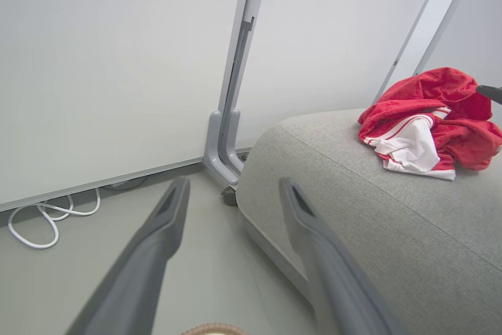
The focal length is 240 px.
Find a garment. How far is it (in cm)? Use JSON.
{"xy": [428, 129], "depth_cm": 35.4}
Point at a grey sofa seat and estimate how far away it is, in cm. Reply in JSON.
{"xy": [449, 240], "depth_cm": 28.7}
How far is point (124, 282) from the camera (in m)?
0.060
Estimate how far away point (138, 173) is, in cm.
66.1
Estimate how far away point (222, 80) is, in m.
0.678
